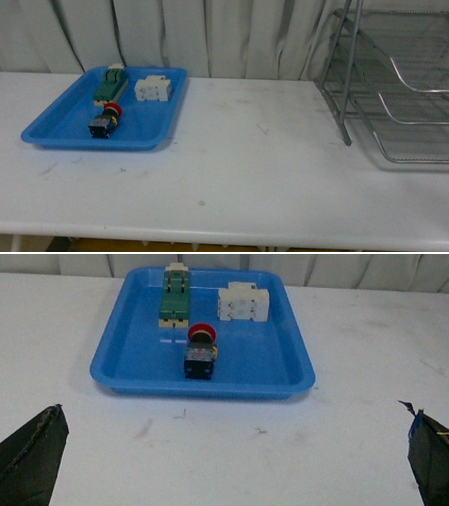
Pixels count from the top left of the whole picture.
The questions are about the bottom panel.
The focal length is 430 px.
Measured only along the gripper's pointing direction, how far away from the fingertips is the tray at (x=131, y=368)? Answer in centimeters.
approximately 35.7 centimeters
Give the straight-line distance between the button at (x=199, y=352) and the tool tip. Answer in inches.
approximately 16.2 inches
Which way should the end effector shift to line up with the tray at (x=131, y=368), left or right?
left
